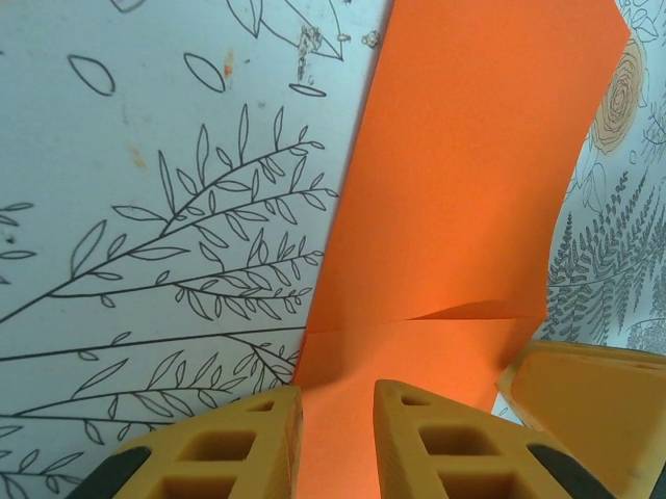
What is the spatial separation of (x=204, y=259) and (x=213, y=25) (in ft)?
0.123

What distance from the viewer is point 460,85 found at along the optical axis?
0.318ft

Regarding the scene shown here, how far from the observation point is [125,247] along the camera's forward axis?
0.064m

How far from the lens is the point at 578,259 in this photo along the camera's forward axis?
0.540 ft

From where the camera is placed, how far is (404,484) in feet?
0.195

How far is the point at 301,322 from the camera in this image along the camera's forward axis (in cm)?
8.9

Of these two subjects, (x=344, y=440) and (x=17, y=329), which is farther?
(x=344, y=440)

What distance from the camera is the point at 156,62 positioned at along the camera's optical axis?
0.059 m

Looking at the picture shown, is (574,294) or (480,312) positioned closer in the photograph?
(480,312)

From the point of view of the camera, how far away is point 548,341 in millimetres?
154

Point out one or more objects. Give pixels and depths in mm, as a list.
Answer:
- paper (479, 156): 108 mm

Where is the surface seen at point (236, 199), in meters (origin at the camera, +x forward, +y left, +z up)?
(0.072, 0.016, 0.009)

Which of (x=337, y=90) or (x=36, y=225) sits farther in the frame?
(x=337, y=90)

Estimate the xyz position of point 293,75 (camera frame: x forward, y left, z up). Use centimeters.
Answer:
(7.2, 0.6, 3.1)

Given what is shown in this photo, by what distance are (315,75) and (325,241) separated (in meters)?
0.032

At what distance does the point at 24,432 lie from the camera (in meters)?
0.062

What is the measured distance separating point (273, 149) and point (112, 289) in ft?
0.117

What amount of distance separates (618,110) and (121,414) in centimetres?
18.2
